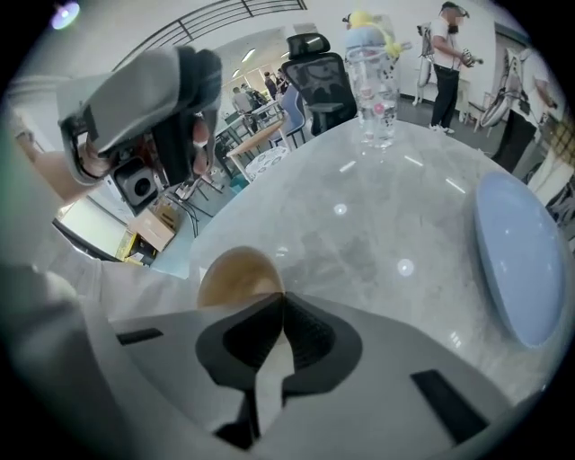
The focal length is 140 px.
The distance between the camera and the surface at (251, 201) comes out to 277 mm.
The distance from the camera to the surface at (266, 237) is 212 mm.
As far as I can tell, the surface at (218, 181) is 2281 mm from the camera.
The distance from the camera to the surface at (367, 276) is 131 mm.
